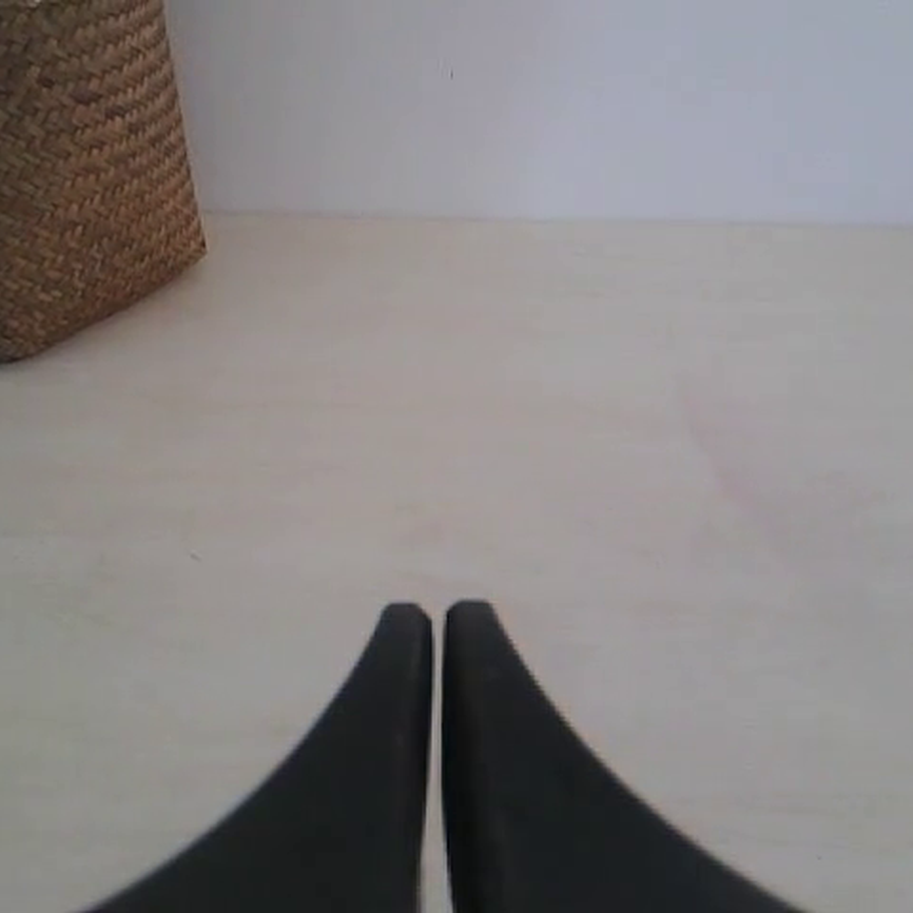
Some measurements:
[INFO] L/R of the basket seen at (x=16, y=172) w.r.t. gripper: Left
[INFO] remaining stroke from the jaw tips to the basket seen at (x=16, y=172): 35.7 cm
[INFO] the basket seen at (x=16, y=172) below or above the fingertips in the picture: Above
